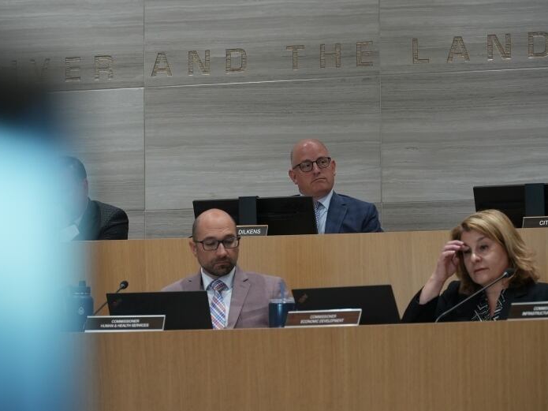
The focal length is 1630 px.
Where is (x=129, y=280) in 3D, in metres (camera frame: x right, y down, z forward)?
(-0.70, 0.36, 7.91)

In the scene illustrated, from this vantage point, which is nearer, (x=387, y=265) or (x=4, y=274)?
(x=4, y=274)

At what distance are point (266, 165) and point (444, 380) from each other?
775 cm

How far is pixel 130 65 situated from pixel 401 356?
821 cm

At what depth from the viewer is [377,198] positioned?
38.1ft

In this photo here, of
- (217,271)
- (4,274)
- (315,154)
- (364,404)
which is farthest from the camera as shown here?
(315,154)

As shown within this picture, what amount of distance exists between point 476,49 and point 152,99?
246 cm

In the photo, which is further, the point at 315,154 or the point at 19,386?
the point at 315,154

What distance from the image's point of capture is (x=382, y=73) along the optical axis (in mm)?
11662

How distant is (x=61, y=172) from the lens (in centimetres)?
109

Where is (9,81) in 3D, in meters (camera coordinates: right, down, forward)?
(-0.14, -0.07, 0.87)

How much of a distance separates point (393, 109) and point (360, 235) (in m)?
4.01

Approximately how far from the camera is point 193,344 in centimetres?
450

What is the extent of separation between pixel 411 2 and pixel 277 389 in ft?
25.2

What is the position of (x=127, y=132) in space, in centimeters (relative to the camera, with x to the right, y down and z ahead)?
(-110, -54, 1219)

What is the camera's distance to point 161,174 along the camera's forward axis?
12.1 metres

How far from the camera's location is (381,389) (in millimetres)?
4267

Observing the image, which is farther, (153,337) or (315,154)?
(315,154)

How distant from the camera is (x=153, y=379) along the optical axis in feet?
14.5

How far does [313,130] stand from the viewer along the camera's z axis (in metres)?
11.8

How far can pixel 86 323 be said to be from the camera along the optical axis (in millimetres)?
4646

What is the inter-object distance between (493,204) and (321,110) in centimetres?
397

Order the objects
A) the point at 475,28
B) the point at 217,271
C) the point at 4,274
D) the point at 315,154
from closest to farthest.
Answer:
the point at 4,274 < the point at 217,271 < the point at 315,154 < the point at 475,28
